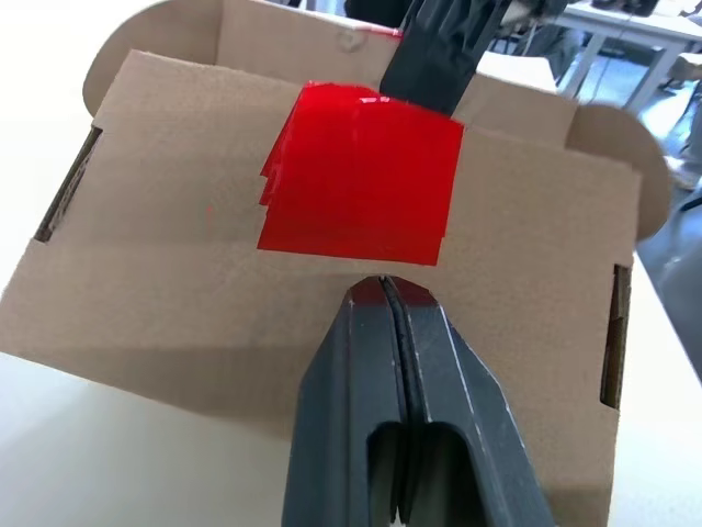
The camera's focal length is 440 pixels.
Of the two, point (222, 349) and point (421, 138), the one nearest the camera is point (222, 349).
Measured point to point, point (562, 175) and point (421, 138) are 4 cm apart.
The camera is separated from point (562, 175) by 12 cm.
